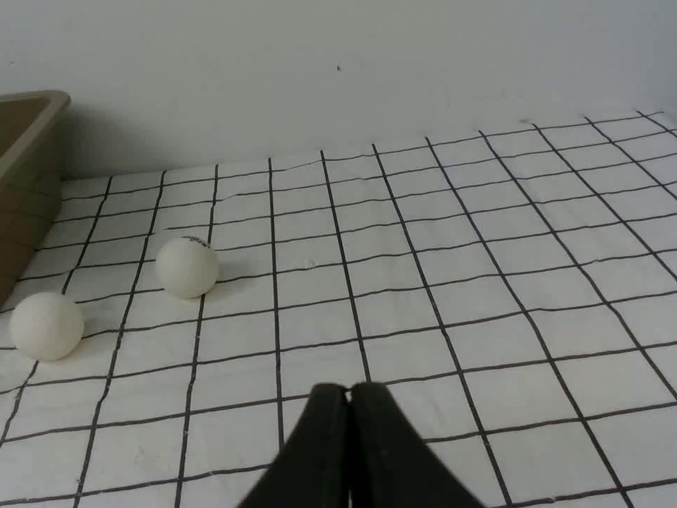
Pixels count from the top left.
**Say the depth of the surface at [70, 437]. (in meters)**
about 0.327 m

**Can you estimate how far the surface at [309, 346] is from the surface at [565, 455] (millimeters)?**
about 147 mm

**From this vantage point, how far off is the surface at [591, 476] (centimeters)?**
about 27.9 cm

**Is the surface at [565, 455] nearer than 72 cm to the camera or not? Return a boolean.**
true

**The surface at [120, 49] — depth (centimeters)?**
about 53.2 cm

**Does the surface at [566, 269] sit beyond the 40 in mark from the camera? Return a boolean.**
false

